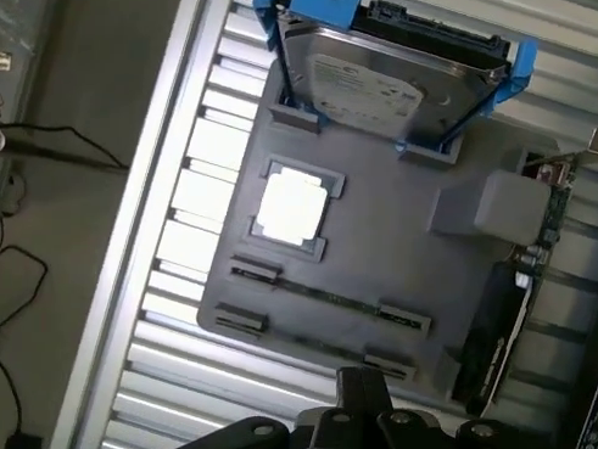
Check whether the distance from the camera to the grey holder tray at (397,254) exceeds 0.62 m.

no

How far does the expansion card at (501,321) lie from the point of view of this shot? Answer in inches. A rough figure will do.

11 in

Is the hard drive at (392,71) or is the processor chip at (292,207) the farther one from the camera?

the processor chip

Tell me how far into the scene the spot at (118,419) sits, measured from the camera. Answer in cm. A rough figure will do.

37 cm

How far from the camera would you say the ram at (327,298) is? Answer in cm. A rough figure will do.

35 cm

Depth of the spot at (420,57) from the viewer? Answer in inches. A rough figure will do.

8 in

